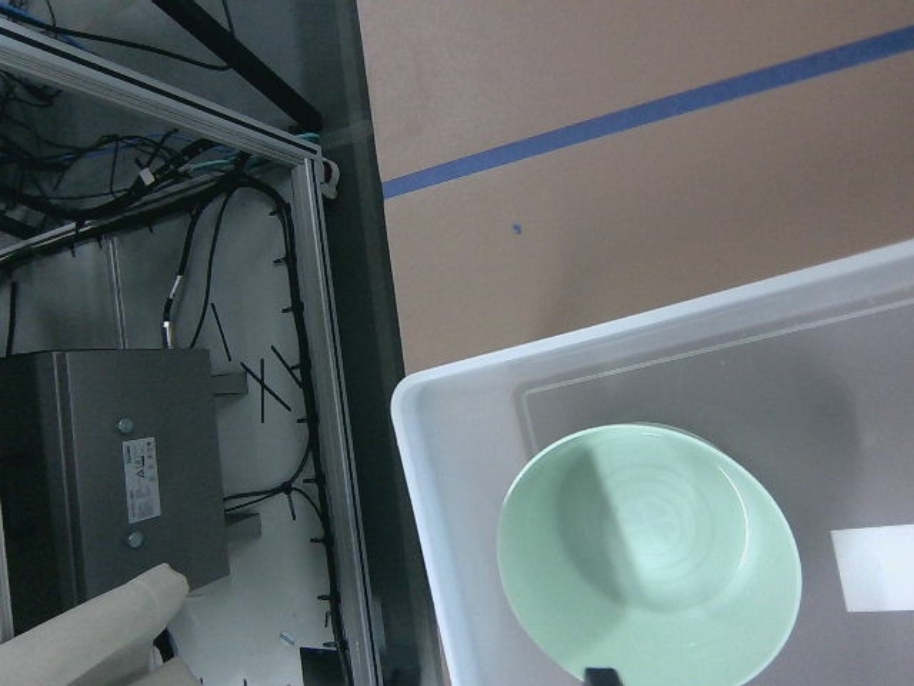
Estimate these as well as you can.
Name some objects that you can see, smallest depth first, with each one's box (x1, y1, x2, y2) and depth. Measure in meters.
1. white plastic bin: [393, 242, 914, 686], 0.289 m
2. green bowl: [498, 424, 801, 686], 0.318 m
3. gray metal box: [0, 350, 228, 633], 1.052 m

